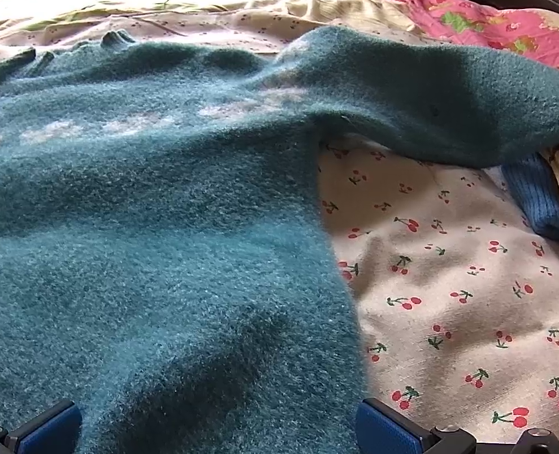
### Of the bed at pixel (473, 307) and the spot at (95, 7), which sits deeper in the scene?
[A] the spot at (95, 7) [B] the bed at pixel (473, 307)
A

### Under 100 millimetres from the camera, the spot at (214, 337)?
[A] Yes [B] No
B

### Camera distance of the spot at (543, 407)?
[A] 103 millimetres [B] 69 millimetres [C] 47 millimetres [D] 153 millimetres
D

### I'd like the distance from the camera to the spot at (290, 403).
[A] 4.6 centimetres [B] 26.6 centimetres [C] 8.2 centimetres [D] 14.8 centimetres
D

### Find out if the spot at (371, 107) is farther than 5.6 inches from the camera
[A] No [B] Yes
B

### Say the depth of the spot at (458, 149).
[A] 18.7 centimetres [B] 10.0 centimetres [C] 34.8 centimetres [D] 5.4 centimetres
C

